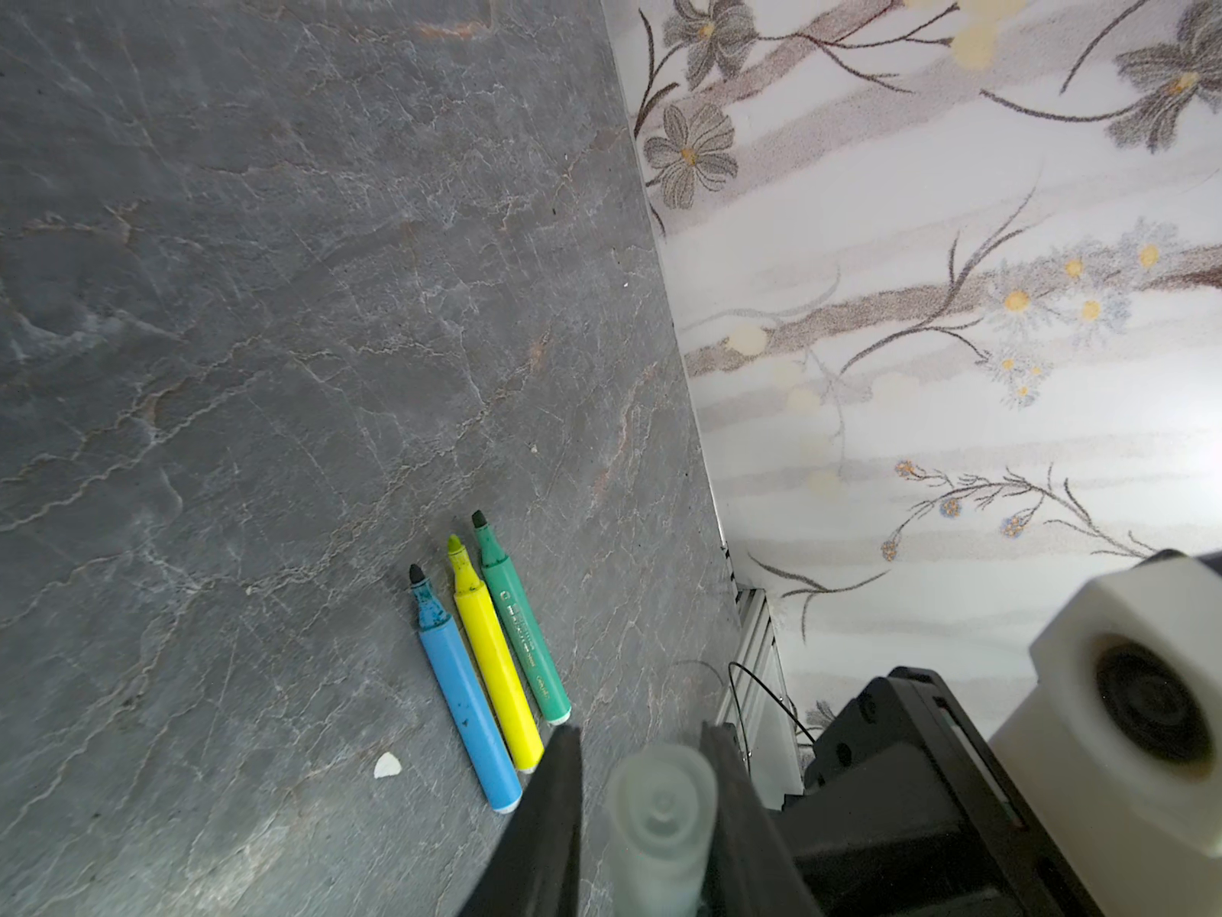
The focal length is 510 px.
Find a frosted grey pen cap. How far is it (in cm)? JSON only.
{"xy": [681, 823], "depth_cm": 6.8}
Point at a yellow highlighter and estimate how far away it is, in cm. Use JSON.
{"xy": [472, 597], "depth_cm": 23.8}
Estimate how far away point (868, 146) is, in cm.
51.0
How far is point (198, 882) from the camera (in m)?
0.149
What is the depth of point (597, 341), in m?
0.395
